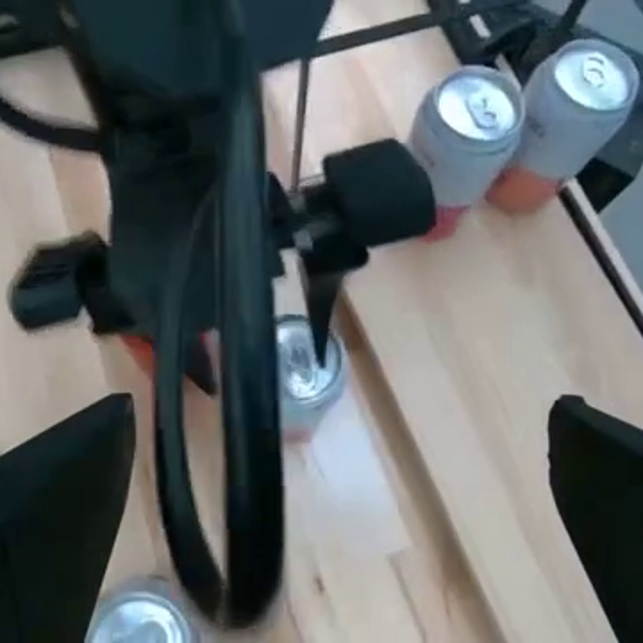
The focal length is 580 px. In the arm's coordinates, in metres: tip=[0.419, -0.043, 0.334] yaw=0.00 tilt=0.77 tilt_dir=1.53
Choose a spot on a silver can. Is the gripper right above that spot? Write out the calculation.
Silver can: pixel (302, 365)
Where the gripper would land: (291, 533)
Error right in the image: about 0.003 m
Error up in the image: about 0.088 m
Image right, in the arm's axes = (cos(yaw), sin(yaw)) = (cos(0.00), sin(0.00)) = (1.000, 0.000)
Image up, in the arm's axes = (-sin(yaw), cos(yaw)) = (0.000, 1.000)
Move = error right * image right + error up * image up = 0.003 * (1.000, 0.000) + 0.088 * (0.000, 1.000) = (0.003, 0.088) m
Goal = tip + move = (0.419, -0.043) + (0.003, 0.088) = (0.422, 0.045) m
Length of the move = sqrt(0.003^2 + 0.088^2) = 0.088 m
Lined up (within 0.02 m)? 0.088 >= 0.02, so no
